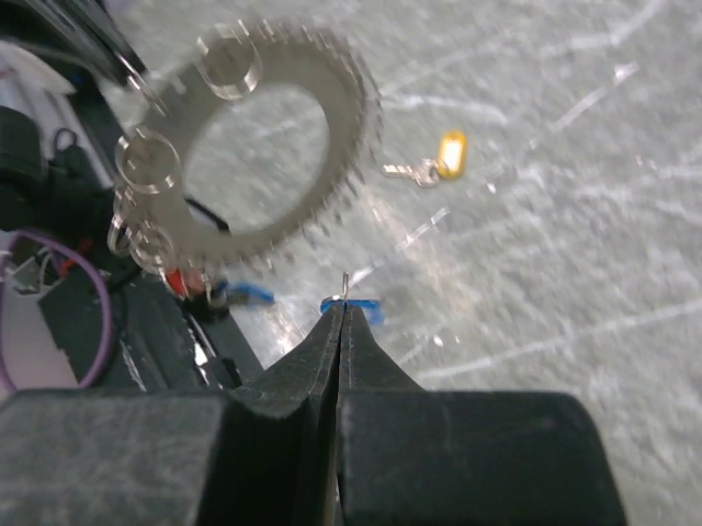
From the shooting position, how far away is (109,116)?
0.512 meters

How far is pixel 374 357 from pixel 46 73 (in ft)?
1.918

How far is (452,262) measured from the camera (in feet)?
1.201

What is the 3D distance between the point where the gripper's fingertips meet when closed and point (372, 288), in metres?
0.225

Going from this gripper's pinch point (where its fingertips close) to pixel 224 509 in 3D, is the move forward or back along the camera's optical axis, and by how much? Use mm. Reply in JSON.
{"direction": "back", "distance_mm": 115}

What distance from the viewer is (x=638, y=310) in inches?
12.73

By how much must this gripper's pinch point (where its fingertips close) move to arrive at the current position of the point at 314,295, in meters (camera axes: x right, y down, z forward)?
(-0.034, 0.012, 0.235)

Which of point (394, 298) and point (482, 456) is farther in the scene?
point (394, 298)

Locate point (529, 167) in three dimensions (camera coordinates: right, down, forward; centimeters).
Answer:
(15.0, -8.2, 37.8)

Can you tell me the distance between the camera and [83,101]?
0.529 meters

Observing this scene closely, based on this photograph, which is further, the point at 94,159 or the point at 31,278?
the point at 94,159

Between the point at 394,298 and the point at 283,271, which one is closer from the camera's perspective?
the point at 394,298

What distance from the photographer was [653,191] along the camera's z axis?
34.8cm

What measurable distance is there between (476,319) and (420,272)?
0.198ft

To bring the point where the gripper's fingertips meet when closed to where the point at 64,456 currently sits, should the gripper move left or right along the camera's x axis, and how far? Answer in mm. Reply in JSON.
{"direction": "left", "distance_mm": 16}

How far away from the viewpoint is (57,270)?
0.446 meters

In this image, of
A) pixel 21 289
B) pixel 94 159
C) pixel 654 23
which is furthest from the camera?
pixel 94 159

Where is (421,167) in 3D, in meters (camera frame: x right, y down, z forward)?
(0.058, -0.087, 0.400)

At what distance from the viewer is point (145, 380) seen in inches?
15.36

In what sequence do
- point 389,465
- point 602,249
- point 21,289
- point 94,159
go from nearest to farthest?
1. point 389,465
2. point 602,249
3. point 21,289
4. point 94,159

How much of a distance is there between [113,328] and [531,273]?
0.383 metres

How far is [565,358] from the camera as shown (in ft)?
1.063

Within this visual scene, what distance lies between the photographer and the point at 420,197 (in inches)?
15.38

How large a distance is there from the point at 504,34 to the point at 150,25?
0.436 m

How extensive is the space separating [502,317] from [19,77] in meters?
0.665

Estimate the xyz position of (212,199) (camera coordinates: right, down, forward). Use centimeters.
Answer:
(-15.0, -6.2, 44.0)

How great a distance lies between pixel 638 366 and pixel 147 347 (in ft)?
1.353
